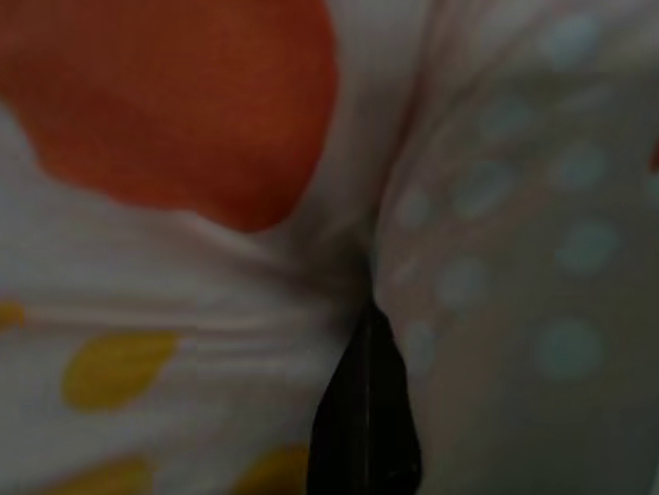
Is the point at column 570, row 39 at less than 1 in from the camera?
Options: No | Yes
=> No
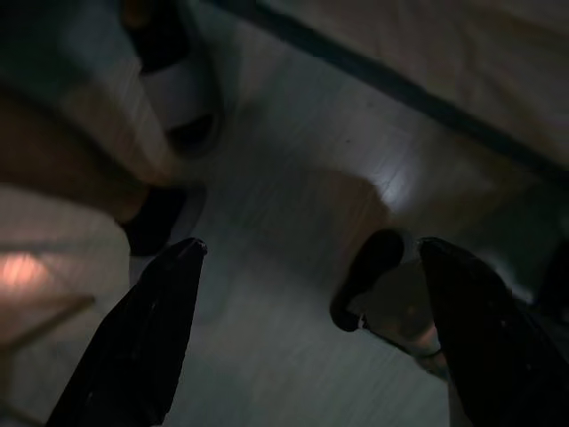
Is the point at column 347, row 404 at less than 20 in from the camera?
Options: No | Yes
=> No
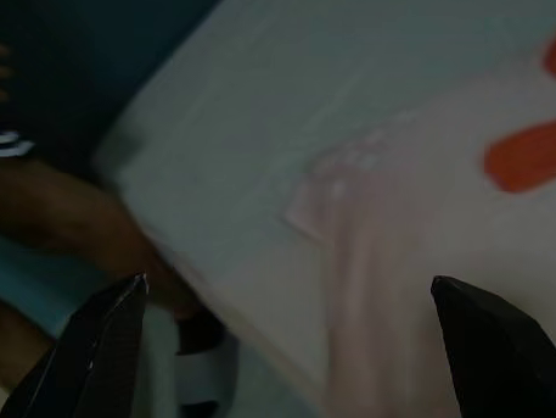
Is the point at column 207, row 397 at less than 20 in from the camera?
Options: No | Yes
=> No
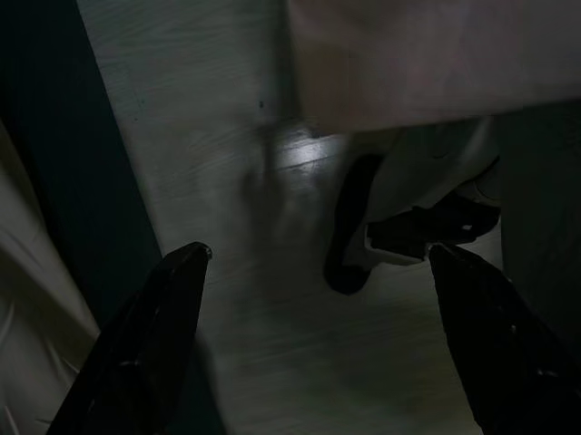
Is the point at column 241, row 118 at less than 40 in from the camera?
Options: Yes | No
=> Yes
